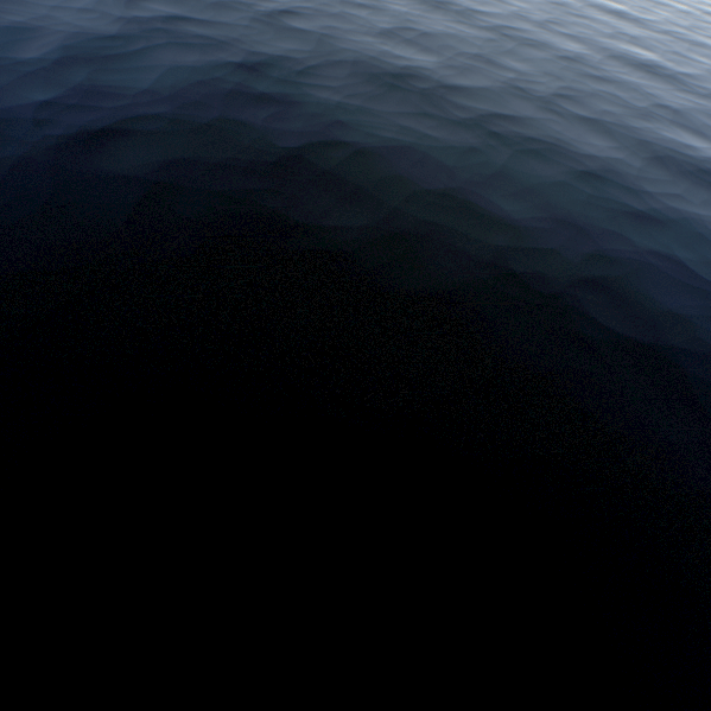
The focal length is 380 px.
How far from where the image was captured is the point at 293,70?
71.5ft

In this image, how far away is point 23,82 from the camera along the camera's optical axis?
16.4 m

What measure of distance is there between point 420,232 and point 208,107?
11.9 m

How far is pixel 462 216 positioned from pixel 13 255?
15805 millimetres

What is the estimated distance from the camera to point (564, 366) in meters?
12.4

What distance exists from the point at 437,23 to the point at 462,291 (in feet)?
103

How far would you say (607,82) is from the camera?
1207 inches

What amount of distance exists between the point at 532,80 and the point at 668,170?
38.7 feet

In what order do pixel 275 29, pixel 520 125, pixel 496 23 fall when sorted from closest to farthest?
1. pixel 520 125
2. pixel 275 29
3. pixel 496 23

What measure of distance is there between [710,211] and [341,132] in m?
20.1

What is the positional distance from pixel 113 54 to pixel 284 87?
8.59m

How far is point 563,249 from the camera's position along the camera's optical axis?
16220mm

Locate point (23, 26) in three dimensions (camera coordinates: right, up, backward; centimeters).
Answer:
(-1685, 1670, -1927)

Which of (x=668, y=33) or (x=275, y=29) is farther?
(x=668, y=33)

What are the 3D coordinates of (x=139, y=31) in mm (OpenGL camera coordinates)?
(-12077, 18139, -21308)

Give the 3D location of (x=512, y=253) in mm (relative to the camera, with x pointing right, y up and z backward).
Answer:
(6309, 4142, -15437)

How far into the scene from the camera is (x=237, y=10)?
25.8m

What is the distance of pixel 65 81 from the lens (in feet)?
55.8

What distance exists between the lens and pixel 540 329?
13.2 meters

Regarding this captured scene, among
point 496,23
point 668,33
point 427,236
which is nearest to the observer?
point 427,236

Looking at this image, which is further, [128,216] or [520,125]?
[520,125]

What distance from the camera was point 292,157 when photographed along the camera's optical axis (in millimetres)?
16672

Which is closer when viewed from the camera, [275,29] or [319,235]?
[319,235]
